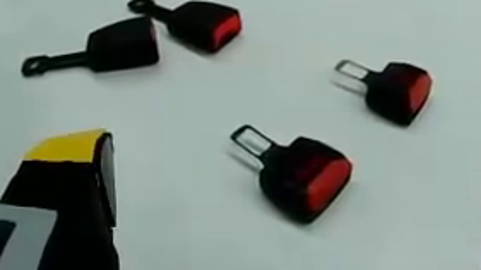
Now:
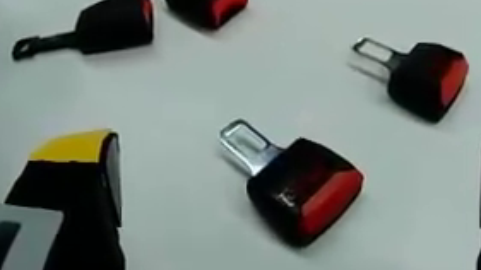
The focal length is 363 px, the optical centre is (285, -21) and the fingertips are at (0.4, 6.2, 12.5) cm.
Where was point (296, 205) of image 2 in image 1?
[303, 187]
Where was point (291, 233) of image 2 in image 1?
[298, 210]
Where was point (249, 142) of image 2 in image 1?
[256, 143]
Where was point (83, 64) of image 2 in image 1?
[94, 81]
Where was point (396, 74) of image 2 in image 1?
[372, 88]
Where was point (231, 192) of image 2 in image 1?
[242, 184]
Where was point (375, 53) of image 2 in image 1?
[354, 72]
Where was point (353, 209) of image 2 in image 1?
[345, 192]
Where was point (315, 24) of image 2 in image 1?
[301, 49]
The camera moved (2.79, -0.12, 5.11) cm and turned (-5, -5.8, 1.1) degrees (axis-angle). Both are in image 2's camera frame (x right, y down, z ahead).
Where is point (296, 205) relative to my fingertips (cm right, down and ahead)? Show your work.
Match in image 1: (303, 187)
Lens distortion: large, but it has little effect on this depth
Corrected for the turn = (303, 187) rotated by (5, 5.8, -1.1) degrees = (342, 148)
Parallax in y = 148 − 205 = -57 px
Pixels from centre = 148 − (-21) = 169 px
Depth = (focal length × move down − pixels from centre × move ahead) ÷ parallax = (363 × (-0.12) − 169 × 5.11) ÷ (-57) = (-43.56 − 863.59) ÷ (-57) = -907.15 ÷ (-57) = 15.9 cm
Right of the camera ≈ 0.6 cm
Down from the camera ≈ 11.6 cm
Offset = (right, down, depth) − fingertips = (0.6, 11.6, 15.9) − (0.4, 6.2, 12.5) = (0.2, 5.4, 3.4) cm
Would closing now pinch that exact spot? no
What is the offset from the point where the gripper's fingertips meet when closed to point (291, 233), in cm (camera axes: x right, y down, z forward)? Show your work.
Match in image 1: (298, 210)
Lens distortion: too large to triangulate
Depth ≈ 14.9 cm
Right of the camera ≈ 0.3 cm
Down from the camera ≈ 12.8 cm
Offset = (right, down, depth) − fingertips = (0.3, 12.8, 14.9) − (0.4, 6.2, 12.5) = (-0.1, 6.6, 2.4) cm
Would closing now pinch that exact spot? no
